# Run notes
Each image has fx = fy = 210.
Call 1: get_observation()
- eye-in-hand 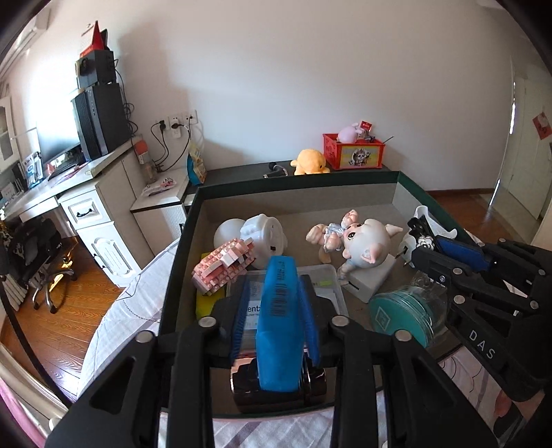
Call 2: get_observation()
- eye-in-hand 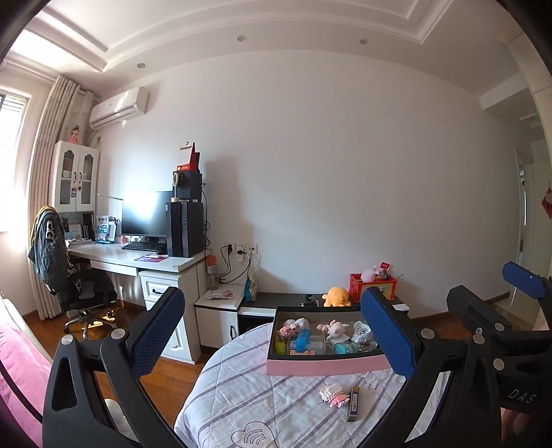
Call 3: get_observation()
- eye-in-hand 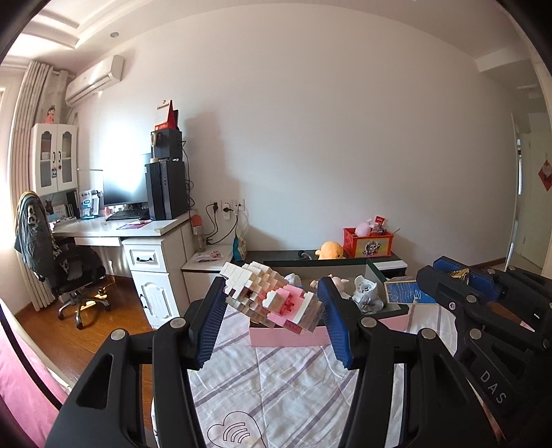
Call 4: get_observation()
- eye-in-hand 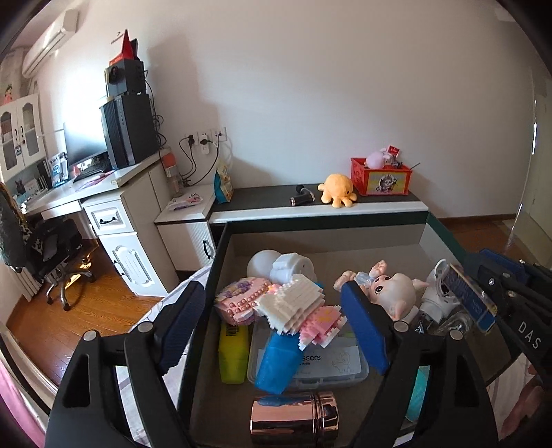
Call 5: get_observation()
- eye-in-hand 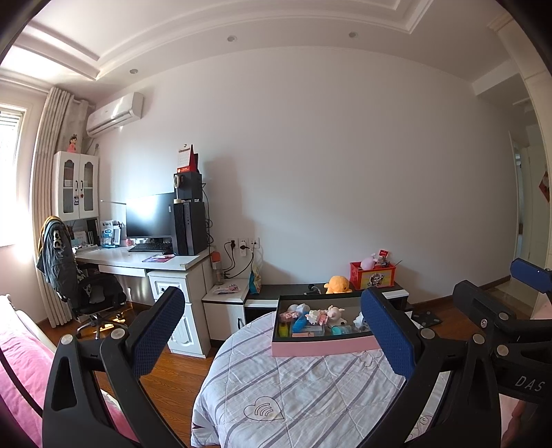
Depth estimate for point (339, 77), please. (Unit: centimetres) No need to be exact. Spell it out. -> one hundred fifty-two centimetres
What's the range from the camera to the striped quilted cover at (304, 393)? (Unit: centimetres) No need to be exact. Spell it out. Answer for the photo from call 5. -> thirty-one centimetres
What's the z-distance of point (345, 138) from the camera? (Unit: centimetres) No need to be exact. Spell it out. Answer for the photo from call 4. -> one hundred thirteen centimetres
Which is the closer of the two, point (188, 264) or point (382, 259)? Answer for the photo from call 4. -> point (382, 259)
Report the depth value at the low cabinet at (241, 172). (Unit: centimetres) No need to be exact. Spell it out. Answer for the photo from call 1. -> one hundred seventeen centimetres
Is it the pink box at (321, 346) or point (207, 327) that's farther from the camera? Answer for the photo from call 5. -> point (207, 327)
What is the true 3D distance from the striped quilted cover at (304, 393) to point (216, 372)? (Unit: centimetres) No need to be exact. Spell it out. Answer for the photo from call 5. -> nineteen centimetres
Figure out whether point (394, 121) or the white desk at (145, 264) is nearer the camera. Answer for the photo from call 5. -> the white desk at (145, 264)
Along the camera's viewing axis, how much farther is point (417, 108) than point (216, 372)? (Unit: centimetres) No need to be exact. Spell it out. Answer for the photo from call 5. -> one hundred ten centimetres
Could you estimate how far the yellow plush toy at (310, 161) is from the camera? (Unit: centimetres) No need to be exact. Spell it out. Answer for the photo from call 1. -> one hundred one centimetres
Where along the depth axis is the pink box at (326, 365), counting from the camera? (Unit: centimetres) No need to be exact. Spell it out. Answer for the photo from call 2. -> thirty-six centimetres
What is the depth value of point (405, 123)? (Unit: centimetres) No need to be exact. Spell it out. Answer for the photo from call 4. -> one hundred five centimetres
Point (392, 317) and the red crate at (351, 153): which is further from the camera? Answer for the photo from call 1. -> the red crate at (351, 153)
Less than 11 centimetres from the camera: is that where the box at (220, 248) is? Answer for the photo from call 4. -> no
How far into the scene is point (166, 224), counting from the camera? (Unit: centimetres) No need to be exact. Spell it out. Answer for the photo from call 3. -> one hundred twelve centimetres
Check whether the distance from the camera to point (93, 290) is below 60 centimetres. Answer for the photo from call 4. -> no
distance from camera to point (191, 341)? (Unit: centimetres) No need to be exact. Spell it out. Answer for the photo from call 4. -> thirteen centimetres
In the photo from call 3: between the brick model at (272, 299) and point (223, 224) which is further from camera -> point (223, 224)
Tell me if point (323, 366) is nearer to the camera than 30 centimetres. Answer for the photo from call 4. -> yes
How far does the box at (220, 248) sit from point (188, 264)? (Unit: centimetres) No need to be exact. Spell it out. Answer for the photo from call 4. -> one hundred four centimetres
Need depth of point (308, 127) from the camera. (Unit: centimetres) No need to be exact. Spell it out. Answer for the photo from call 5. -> one hundred fifty-nine centimetres
